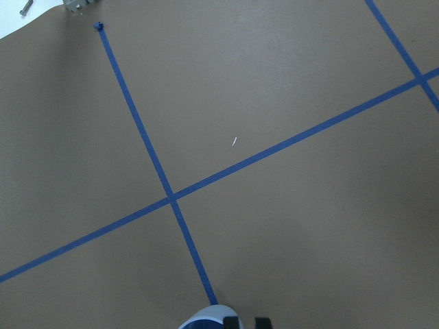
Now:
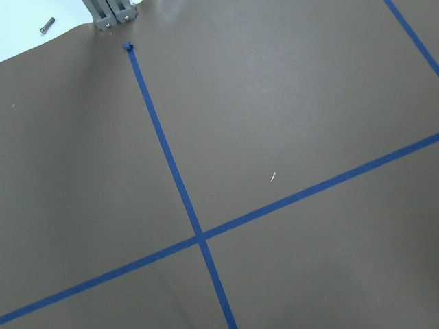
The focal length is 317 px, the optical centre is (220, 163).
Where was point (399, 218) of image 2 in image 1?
[348, 171]
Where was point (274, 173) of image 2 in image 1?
[235, 138]
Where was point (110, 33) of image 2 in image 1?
[80, 13]
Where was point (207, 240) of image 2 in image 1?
[177, 201]
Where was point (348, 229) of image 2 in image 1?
[302, 184]
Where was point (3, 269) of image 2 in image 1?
[3, 234]
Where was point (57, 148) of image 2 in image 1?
[41, 125]
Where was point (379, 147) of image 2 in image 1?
[332, 108]
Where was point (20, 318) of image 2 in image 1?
[21, 275]
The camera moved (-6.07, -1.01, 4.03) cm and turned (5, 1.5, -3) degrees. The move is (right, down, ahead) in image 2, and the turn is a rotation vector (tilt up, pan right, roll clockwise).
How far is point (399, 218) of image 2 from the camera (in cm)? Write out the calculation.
Match in image 1: (348, 171)
Lens distortion: small
Corrected for the turn = (348, 171) rotated by (-5, -1.5, 3) degrees = (338, 205)
Shift in x = 338 - 399 = -61 px
Pixels from centre = 338 - 220 = 118 px
Depth = (focal length * move right - pixels from centre * move ahead) / shift = (317 * (-6.07) - 118 * 4.03) / (-61) = (-1924.19 - 475.54) / (-61) = -2399.73 / (-61) = 39.3 cm
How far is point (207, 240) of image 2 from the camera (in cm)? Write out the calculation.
Match in image 1: (177, 201)
Lens distortion: small
Corrected for the turn = (177, 201) rotated by (-5, -1.5, 3) degrees = (165, 227)
Shift in x = 165 - 207 = -42 px
Pixels from centre = 165 - 220 = -55 px
Depth = (focal length * move right - pixels from centre * move ahead) / shift = (317 * (-6.07) - (-55) * 4.03) / (-42) = (-1924.19 - (-221.65)) / (-42) = -1702.54 / (-42) = 40.5 cm
